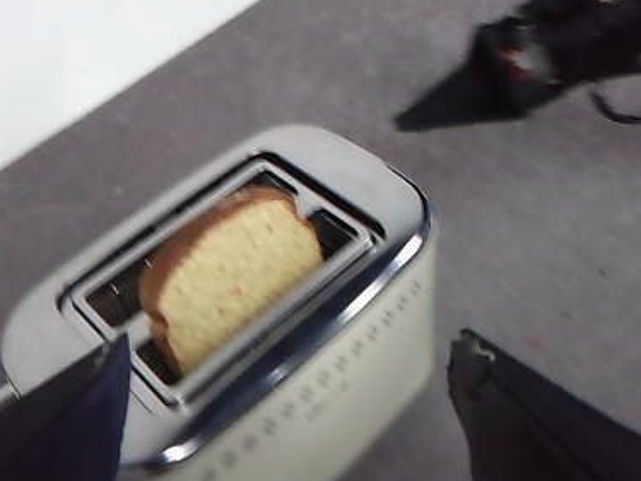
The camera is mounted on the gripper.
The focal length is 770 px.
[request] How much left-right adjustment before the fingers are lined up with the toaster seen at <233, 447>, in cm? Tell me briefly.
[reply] Should be 3.1 centimetres to the left.
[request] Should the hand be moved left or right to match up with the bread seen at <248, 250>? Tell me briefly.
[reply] Left!
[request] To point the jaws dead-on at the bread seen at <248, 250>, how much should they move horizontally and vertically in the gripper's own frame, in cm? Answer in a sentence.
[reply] You'd move 2.4 centimetres to the left and 9.8 centimetres down.
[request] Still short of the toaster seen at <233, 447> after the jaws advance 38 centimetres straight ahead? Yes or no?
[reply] No
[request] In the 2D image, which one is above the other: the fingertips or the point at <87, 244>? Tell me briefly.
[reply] In the 2D image, the point at <87, 244> is above the fingertips.
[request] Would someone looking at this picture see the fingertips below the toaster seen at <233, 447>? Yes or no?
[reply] No.
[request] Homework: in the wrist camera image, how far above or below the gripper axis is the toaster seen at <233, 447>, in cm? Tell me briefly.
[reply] Around 18.6 centimetres down, I think.
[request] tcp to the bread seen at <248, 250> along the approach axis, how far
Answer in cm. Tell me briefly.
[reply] About 26.4 centimetres along the axis.
